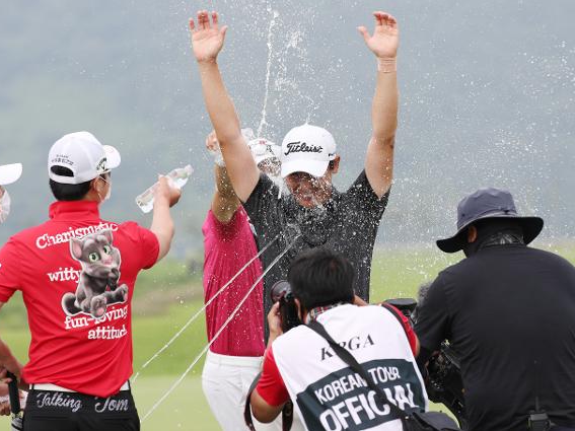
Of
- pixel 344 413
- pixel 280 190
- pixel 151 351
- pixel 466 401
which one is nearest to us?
pixel 344 413

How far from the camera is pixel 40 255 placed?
7.91 metres

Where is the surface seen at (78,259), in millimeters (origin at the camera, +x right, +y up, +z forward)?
(-785, -164, 7963)

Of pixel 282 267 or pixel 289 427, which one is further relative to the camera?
pixel 282 267

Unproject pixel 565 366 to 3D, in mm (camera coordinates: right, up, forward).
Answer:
(982, -534, 7490)

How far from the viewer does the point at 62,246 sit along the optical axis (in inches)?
313

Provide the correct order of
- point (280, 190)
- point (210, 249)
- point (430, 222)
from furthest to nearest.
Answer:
point (430, 222) → point (210, 249) → point (280, 190)

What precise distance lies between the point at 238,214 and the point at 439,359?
2.66m

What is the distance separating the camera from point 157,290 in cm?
3771

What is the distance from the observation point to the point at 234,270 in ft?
35.7

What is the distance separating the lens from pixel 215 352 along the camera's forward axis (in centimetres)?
1094

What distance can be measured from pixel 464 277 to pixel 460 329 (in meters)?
0.19

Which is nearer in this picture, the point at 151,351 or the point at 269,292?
the point at 269,292

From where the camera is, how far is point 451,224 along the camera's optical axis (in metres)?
20.1

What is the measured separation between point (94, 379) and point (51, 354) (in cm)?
19

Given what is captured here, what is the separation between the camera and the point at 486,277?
7.64m

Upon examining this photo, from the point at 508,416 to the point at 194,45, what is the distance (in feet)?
8.24

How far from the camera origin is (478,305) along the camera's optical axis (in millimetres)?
7584

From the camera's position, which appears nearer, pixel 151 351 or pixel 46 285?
pixel 46 285

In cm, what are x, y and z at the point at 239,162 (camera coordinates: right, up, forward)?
(-19, 22, 866)

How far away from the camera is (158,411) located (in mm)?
19497

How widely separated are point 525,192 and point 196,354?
11362 millimetres

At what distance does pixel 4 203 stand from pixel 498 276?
10.2 feet
